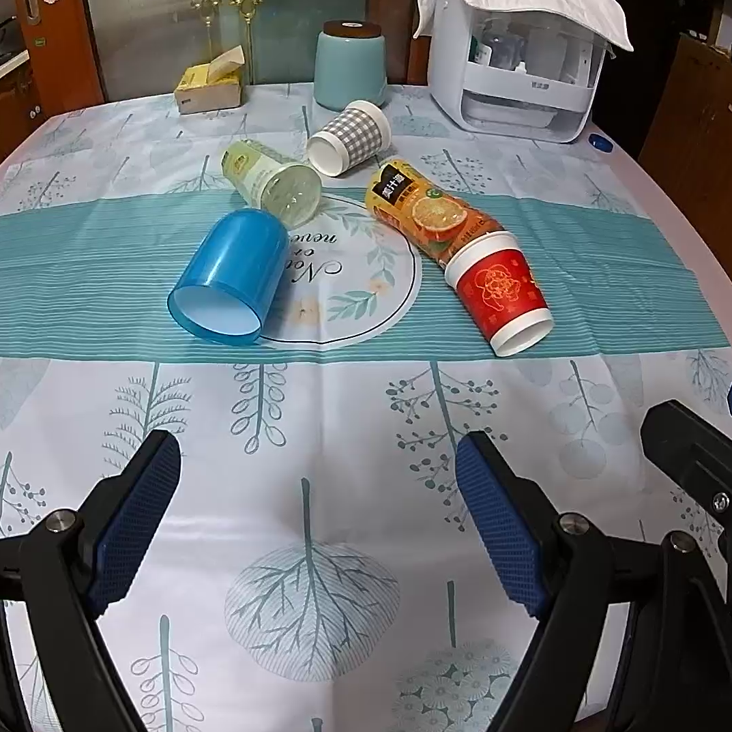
### Compared with the grey checked cup near 350,138, is the red cup near 503,291 farther from the camera or closer to it?
Closer.

### The blue cup near 230,274 is the goal; which way does the grey checked cup near 350,138 move relative to the camera: farther or closer?
Closer.

### The blue cup near 230,274 doesn't move. Which direction in the frame, up or down, does the grey checked cup near 350,138 have to travel to reach it?
Down.

### Which direction, right or left, gets the red cup near 503,291 over to the blue cup near 230,274?
Left.

